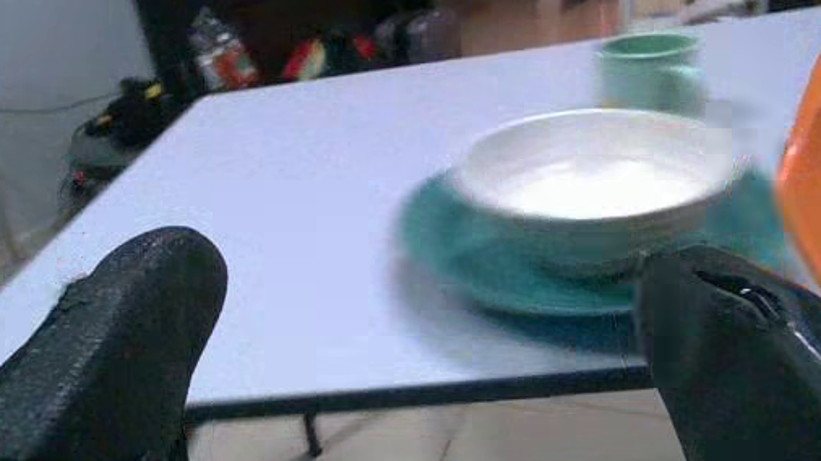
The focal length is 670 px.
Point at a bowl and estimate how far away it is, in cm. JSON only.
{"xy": [593, 189], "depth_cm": 41.2}
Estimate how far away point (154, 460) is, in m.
0.067
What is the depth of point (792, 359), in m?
0.067
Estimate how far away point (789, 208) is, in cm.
20.5
